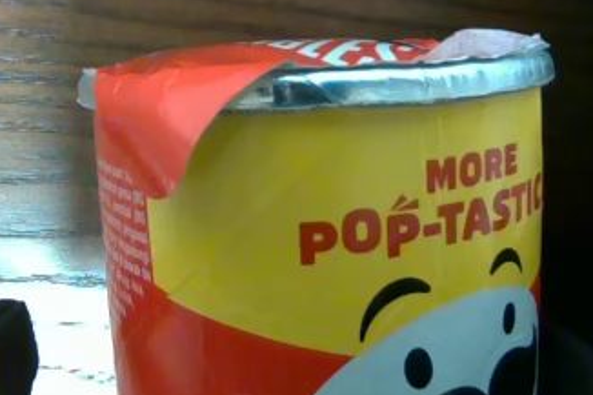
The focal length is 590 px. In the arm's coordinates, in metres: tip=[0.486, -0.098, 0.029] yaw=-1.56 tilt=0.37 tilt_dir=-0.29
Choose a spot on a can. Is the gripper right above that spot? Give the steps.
Can: pixel (328, 253)
Spot straight below the gripper: (271, 333)
Offset right in the image ≈ 0.002 m
Offset up in the image ≈ 0.023 m
Image right, in the arm's axes = (cos(yaw), sin(yaw)) = (cos(-1.56), sin(-1.56)) = (0.011, -1.000)
Image up, in the arm's axes = (-sin(yaw), cos(yaw)) = (1.000, 0.011)
Move = offset right * image right + offset up * image up = 0.002 * (0.011, -1.000) + 0.023 * (1.000, 0.011) = (0.023, -0.002) m
New position = tip + move = (0.486, -0.098) + (0.023, -0.002) = (0.509, -0.100) m
Length of the move = sqrt(0.023^2 + (-0.002)^2) = 0.023 m
Lined up (within 0.02 m)? 0.023 >= 0.02, so no
